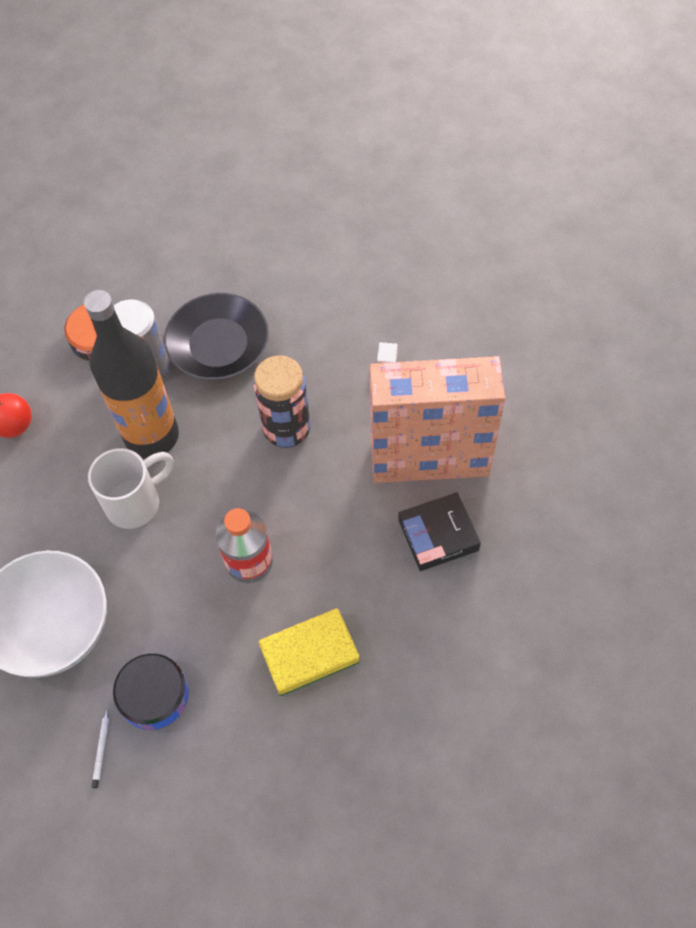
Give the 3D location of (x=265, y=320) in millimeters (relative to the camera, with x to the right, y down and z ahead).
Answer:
(-118, -204, 1461)

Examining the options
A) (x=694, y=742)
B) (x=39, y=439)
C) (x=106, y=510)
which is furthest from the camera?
(x=39, y=439)

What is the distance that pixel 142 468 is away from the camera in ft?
4.302

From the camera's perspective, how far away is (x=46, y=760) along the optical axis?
1.202 m

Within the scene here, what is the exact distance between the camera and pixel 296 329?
4.851ft

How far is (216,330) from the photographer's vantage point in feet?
4.846

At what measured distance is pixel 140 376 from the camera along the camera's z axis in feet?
4.023

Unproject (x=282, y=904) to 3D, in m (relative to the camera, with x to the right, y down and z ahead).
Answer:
(-0.072, 0.482, 1.123)

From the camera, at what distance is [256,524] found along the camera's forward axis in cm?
122.7

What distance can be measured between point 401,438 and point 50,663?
0.506 m

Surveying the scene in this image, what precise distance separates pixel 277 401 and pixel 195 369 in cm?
20.4

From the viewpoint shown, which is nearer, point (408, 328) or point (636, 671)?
point (636, 671)

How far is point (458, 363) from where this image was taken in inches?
47.53

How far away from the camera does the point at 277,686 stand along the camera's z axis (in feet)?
3.970

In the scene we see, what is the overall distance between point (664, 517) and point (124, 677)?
0.705 m

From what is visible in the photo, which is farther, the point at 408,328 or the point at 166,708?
the point at 408,328

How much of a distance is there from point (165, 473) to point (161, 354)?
6.84 inches

